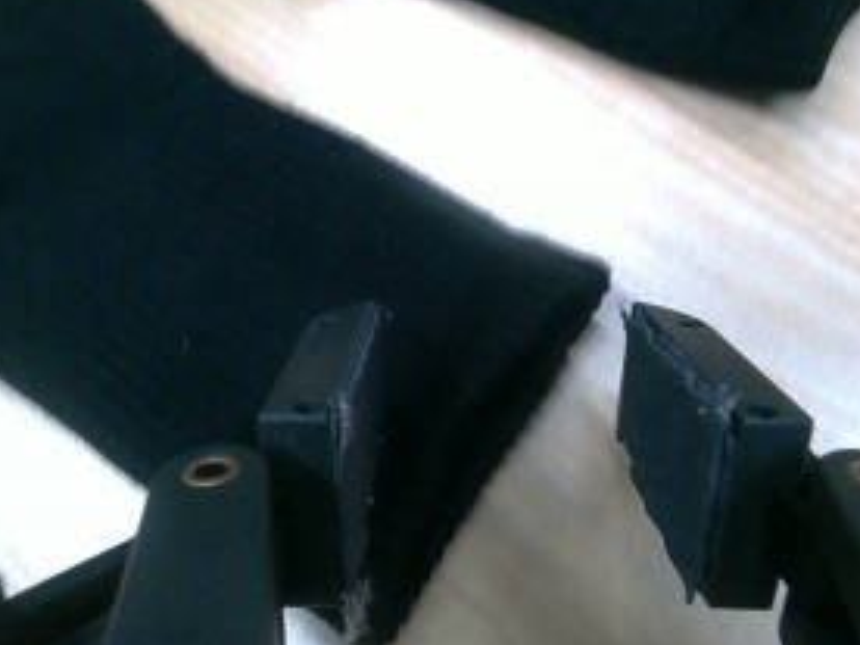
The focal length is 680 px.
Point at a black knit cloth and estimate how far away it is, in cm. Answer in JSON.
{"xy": [66, 216], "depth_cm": 12.0}
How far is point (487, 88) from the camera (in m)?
0.141
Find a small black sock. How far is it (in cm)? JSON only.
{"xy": [730, 20], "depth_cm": 13.8}
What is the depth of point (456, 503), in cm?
10.9
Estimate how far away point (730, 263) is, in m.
0.123
